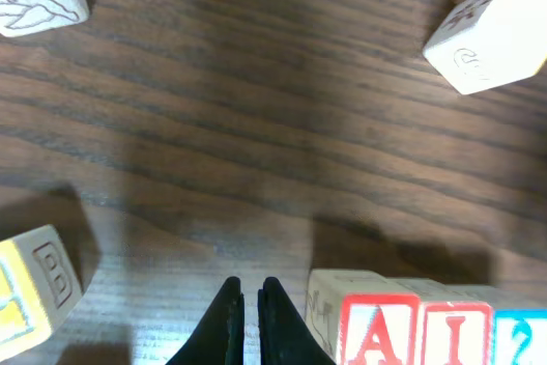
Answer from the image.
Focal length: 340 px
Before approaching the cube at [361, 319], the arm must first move 1.5 inches to the right and 0.7 inches down.
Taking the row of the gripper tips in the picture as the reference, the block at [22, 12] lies above it.
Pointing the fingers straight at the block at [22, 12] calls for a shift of 2.8 inches to the left and 2.9 inches up.
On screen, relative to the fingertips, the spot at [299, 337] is lower.
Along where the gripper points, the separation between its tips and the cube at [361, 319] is 0.3 inches.
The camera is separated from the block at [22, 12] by 4.1 inches.
